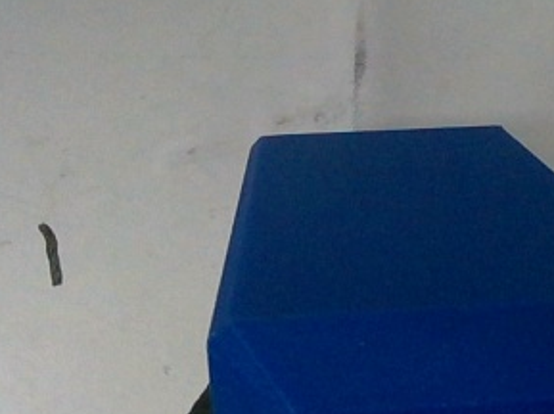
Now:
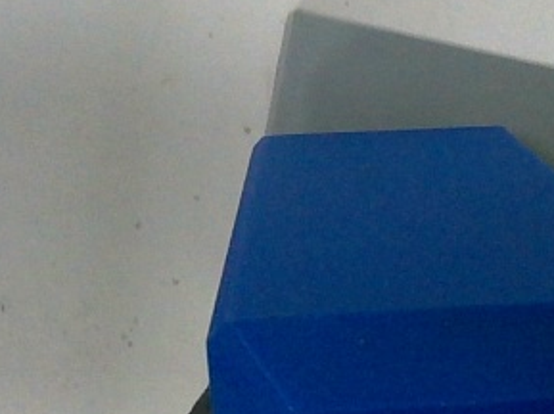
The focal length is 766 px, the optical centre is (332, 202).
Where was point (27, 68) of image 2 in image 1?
out of view
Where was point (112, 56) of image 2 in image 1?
out of view
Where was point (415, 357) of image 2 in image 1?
moved
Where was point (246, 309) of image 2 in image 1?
on the gripper
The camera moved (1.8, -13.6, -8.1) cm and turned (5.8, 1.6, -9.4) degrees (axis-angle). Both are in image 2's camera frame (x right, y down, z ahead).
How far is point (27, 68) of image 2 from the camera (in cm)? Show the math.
In image 1: out of view, so can't triangulate
Estimated depth ~ 20.8 cm
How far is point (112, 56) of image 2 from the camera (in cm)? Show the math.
In image 1: out of view, so can't triangulate
Estimated depth ~ 21.0 cm
